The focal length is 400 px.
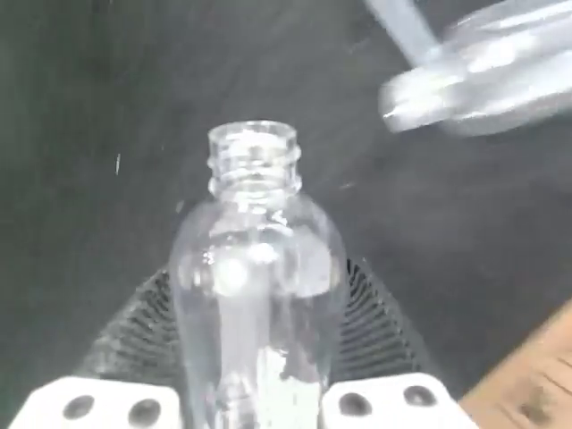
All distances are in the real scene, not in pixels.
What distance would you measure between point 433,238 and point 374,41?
0.279 feet

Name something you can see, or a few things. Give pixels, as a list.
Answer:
- clear bottle [255,215]

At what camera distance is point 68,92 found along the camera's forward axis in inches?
6.10

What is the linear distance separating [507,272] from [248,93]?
0.447ft

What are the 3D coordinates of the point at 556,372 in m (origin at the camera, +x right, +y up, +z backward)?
(0.113, -0.066, -0.165)

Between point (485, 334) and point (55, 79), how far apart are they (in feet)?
0.683

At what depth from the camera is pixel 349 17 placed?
15.9 cm

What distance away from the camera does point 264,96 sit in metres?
0.161

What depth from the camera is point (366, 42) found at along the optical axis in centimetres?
16.1

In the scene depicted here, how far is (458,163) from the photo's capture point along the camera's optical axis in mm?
171

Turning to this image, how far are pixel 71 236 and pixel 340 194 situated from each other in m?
0.111

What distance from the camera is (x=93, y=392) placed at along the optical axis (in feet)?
0.254

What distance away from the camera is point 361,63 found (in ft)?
0.532

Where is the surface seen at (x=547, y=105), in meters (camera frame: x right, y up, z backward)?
(0.112, 0.045, -0.171)

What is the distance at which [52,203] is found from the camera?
0.526ft
